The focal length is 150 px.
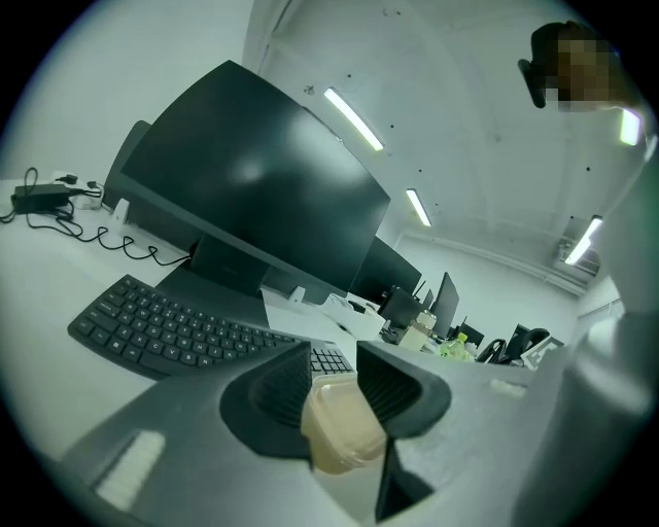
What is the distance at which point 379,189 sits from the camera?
1.284 ft

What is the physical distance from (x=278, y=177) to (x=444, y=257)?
431.2 cm

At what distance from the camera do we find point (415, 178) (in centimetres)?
273.4

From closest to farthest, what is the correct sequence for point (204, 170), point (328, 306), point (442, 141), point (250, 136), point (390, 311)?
point (204, 170) → point (250, 136) → point (328, 306) → point (390, 311) → point (442, 141)

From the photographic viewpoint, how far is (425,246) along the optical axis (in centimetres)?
381.0

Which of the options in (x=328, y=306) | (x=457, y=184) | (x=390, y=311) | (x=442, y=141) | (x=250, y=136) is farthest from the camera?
(x=457, y=184)

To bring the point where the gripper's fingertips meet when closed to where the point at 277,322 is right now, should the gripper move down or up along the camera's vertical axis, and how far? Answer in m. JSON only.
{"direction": "down", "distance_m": 0.078}

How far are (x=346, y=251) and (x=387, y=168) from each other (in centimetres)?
341.1

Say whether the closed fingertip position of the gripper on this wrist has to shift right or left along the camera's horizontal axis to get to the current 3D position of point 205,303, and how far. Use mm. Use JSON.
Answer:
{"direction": "left", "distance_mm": 224}

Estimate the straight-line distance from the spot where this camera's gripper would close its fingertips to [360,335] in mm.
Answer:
439

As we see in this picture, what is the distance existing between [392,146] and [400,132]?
13.52 inches

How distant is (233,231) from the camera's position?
0.23m

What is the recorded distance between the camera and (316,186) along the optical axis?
296 mm

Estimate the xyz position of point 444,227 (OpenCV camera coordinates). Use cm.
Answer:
(298.2, -96.9, 353.4)

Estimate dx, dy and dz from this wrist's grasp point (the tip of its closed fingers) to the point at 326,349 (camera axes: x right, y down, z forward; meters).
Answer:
(-0.018, 0.125, 0.192)

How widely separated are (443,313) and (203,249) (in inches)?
42.08

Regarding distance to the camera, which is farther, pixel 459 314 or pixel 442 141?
pixel 459 314

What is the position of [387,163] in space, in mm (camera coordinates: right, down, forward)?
(1146, -2075, 2745)

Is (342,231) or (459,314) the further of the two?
(459,314)

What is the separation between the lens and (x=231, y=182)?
21.4cm

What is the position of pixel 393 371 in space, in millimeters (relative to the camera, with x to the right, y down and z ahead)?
(29, 50, 61)

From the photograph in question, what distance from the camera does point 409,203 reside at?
352.2cm

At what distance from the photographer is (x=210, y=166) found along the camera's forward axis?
0.19m

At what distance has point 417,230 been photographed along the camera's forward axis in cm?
411.7

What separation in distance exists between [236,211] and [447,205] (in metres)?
3.96

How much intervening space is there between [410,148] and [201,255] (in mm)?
3234
